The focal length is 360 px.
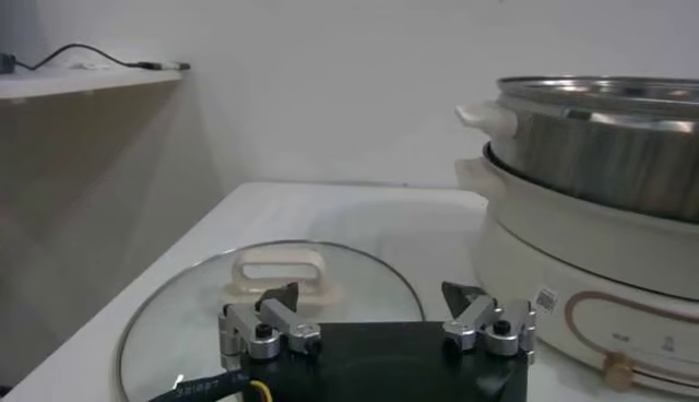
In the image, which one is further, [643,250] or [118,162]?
[118,162]

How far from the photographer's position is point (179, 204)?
76.6cm

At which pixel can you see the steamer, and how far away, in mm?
(612, 142), 240 mm

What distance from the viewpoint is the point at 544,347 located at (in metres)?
0.324

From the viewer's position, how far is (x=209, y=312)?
362mm

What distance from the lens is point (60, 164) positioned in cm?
75.4

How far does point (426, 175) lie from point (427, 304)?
0.359 m

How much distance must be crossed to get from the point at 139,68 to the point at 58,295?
2.165 feet

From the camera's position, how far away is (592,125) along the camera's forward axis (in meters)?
0.248

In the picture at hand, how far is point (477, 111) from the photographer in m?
0.331

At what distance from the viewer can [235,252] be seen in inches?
18.44

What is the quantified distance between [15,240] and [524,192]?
3.561 ft

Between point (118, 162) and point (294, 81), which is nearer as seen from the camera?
point (294, 81)

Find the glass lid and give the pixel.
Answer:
(175,316)

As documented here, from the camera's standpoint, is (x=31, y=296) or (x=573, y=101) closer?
(x=573, y=101)

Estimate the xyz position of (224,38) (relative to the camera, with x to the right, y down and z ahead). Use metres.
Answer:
(-0.230, -0.296, 0.637)

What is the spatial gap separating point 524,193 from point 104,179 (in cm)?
81.6

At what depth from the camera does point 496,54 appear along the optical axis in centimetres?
60.3

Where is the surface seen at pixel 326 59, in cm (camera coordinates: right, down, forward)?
(-4.8, -25.6, 63.4)
